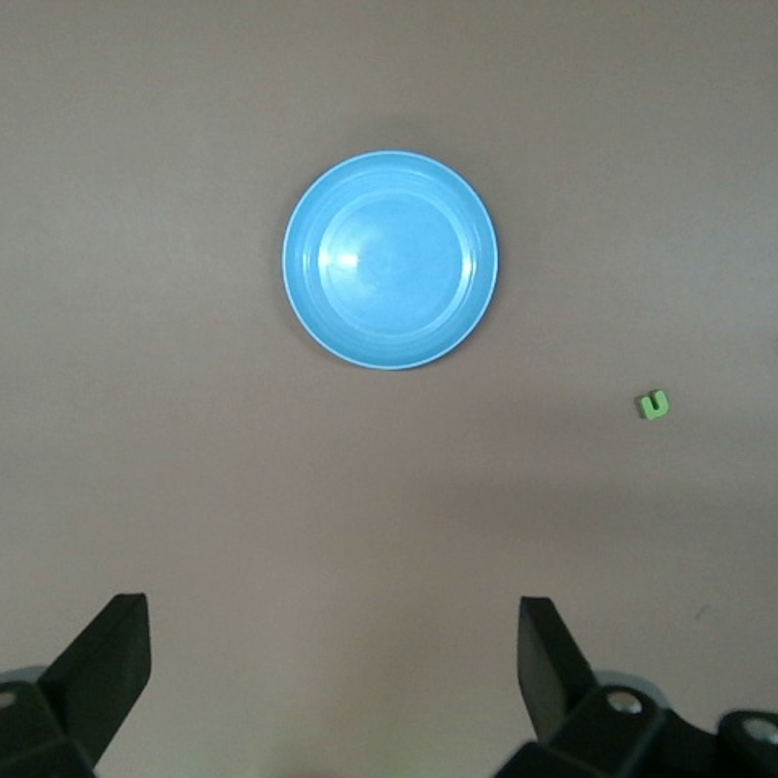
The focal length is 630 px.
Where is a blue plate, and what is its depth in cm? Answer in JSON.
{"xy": [391, 243], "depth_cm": 59.7}
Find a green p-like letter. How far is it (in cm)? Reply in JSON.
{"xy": [654, 404], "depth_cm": 61.2}
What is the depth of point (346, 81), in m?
0.584
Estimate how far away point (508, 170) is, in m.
0.591
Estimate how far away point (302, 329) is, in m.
0.615
